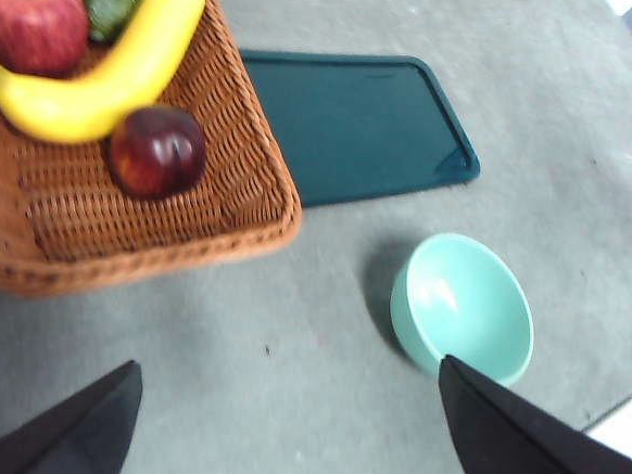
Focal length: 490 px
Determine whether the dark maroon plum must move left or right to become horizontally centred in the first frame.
Right.
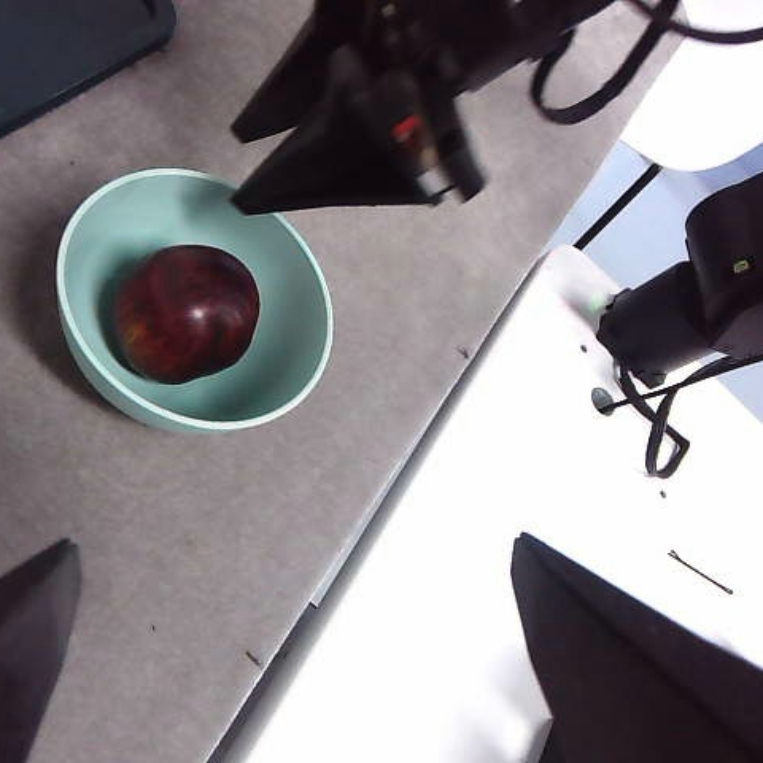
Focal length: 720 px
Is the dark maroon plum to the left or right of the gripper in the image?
Left.
